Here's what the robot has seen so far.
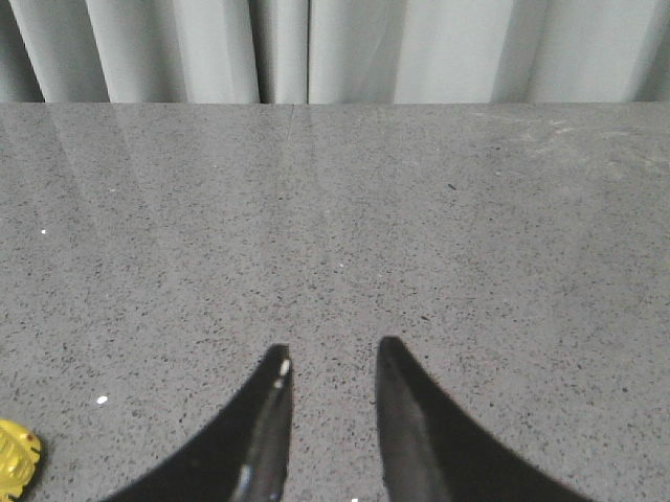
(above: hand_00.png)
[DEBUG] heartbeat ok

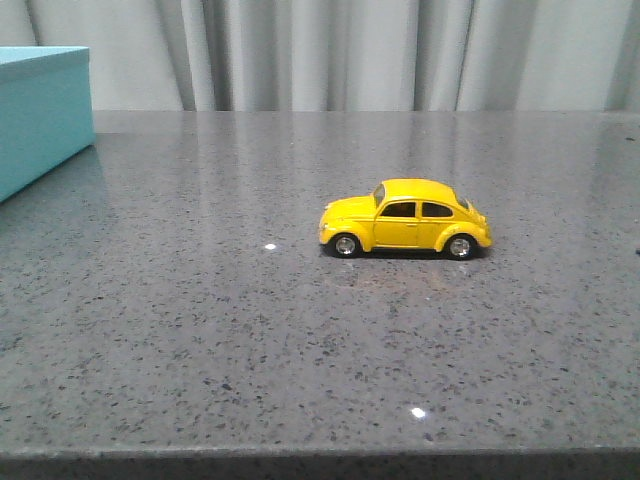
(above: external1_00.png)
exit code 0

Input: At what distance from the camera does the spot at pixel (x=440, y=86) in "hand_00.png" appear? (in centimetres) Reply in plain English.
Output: Close to 64.4 cm.
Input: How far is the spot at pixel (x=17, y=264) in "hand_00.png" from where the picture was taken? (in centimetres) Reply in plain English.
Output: Roughly 40.7 cm.
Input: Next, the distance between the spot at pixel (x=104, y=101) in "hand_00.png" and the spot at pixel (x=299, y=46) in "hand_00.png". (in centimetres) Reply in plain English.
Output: I get 27.8 cm.
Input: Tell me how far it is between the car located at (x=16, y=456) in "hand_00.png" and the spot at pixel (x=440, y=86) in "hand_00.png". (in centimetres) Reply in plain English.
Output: I'd say 56.8 cm.
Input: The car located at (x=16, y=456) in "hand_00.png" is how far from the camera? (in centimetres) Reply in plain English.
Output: I'd say 26.3 cm.
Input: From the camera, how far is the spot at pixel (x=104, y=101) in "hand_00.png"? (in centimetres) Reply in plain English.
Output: The spot at pixel (x=104, y=101) in "hand_00.png" sits about 68.3 cm away.
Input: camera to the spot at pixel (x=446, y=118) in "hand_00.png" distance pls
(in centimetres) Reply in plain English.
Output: Its depth is about 60.3 cm.
